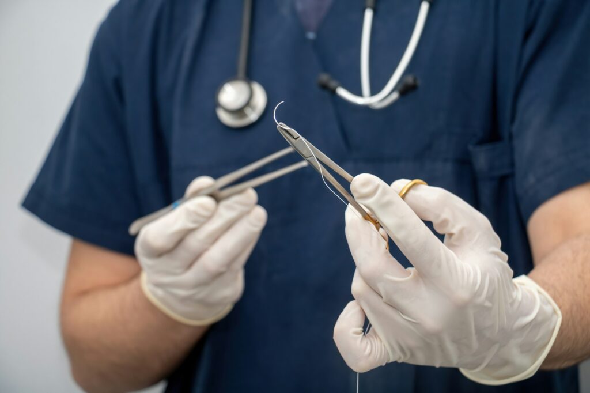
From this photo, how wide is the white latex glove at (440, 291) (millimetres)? Roughly 114 millimeters.
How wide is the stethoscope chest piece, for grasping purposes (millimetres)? Probably around 43 millimeters.
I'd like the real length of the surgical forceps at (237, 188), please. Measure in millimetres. 150 millimeters, roughly.
